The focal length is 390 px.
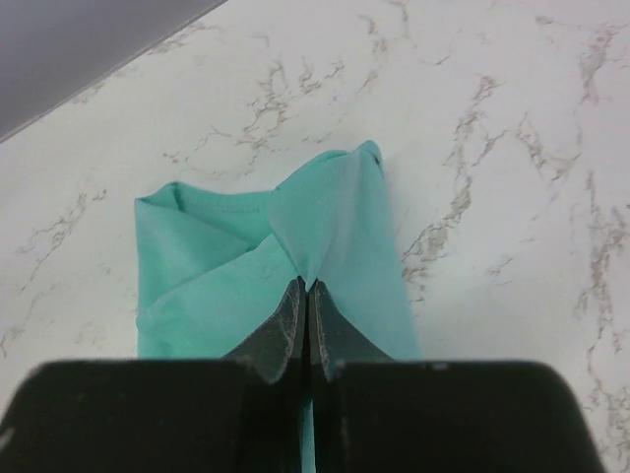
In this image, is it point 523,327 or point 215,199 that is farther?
point 215,199

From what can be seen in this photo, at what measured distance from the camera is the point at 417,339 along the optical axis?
0.239 meters

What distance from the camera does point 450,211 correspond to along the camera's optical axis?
0.260 meters

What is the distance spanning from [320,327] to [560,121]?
269mm

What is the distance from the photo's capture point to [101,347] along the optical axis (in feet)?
0.824

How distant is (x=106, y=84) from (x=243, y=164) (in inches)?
5.41

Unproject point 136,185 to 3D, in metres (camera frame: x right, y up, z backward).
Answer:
(-0.130, 0.038, -0.280)

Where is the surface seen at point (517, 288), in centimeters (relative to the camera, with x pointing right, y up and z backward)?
(13.0, -3.2, -24.4)

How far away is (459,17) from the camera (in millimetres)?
301

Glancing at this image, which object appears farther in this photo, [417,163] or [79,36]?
[79,36]

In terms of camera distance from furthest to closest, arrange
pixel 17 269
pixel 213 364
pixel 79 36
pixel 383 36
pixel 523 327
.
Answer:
pixel 79 36, pixel 383 36, pixel 17 269, pixel 523 327, pixel 213 364

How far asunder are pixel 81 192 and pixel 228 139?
0.116 m

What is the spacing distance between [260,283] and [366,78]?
6.88 inches

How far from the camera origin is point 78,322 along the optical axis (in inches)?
10.10

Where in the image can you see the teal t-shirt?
(340, 227)

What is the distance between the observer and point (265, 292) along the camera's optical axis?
23.4cm

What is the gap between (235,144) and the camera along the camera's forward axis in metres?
0.284

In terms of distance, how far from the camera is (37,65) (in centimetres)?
31.9
